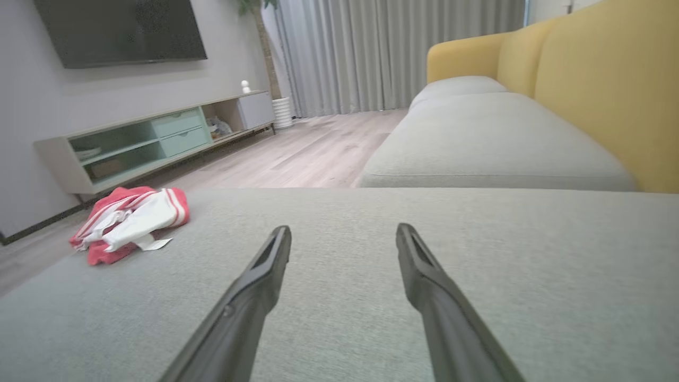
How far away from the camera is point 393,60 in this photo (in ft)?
10.821

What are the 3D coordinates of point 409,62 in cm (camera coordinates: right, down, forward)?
(87.1, -187.4, 325.3)

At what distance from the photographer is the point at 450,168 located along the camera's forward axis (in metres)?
0.571

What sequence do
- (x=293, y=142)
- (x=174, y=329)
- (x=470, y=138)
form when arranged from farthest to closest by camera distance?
(x=293, y=142) > (x=470, y=138) > (x=174, y=329)

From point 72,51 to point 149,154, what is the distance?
0.768 metres

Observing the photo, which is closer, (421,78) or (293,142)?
(293,142)

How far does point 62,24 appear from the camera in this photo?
1.502 m

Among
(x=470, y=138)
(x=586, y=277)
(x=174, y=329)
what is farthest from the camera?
(x=470, y=138)

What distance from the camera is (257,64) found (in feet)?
10.758

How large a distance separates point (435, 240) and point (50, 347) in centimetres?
41.6

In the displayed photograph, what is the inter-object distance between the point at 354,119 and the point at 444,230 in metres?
3.212

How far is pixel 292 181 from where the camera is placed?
1.642 metres

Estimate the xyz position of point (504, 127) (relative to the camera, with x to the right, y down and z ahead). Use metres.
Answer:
(0.448, -0.231, 0.701)

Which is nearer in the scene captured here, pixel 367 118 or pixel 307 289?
pixel 307 289

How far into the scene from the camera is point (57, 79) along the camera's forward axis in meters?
1.584

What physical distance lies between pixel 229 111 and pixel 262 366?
2.919 metres

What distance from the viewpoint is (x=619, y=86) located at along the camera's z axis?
0.568m

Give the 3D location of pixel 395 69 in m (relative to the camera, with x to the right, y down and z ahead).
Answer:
(0.723, -1.832, 3.341)

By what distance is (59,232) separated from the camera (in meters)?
1.487

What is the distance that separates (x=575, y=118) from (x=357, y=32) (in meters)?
3.242

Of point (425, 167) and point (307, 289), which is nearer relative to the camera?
point (307, 289)

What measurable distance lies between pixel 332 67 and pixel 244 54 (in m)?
1.160

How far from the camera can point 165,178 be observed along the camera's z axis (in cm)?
216.2
